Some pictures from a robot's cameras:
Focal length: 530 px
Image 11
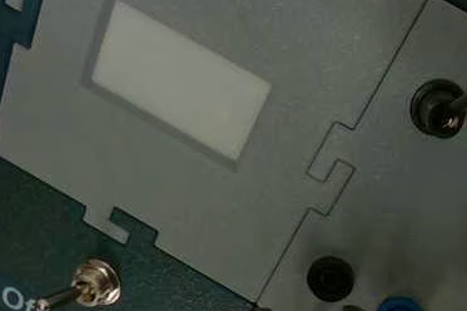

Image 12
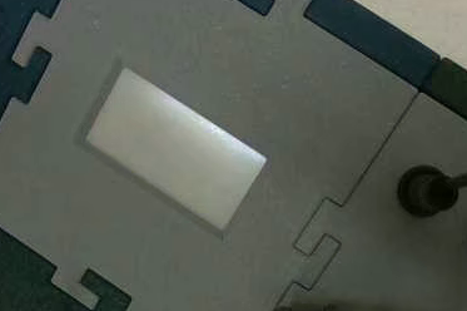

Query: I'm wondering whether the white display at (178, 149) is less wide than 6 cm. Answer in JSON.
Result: {"estimate": true}
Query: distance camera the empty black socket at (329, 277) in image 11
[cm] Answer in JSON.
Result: {"estimate_cm": 15.6}
